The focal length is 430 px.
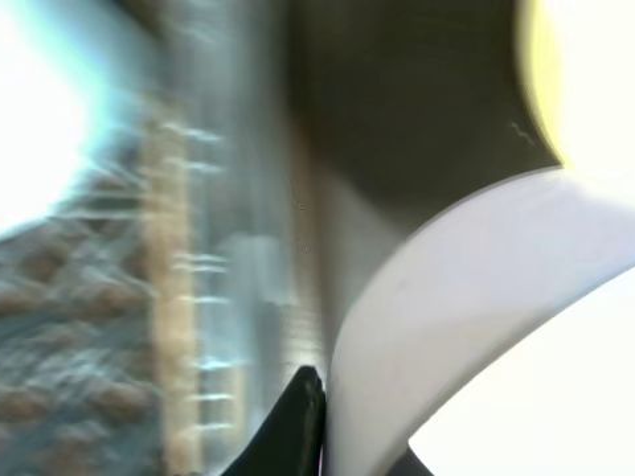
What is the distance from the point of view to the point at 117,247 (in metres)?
0.215

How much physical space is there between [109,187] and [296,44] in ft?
0.377

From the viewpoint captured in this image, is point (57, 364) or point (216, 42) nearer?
point (216, 42)

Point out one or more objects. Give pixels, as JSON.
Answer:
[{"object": "bowl wall", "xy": [466, 317]}]

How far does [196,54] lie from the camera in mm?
203

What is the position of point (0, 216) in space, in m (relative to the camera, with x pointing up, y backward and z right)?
(0.011, -0.212, -0.155)

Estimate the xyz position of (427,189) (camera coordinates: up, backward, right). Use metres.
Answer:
(0.024, -0.216, 0.056)

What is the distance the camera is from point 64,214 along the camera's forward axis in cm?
21.3

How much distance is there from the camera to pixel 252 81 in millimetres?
205

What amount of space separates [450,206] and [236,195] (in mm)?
108

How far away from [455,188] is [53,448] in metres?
0.250

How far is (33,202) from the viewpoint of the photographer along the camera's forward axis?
8.33 inches

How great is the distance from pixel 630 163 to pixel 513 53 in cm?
8.1

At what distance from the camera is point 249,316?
0.217 meters

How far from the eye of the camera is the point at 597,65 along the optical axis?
0.206 metres

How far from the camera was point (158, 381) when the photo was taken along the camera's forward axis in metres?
0.223
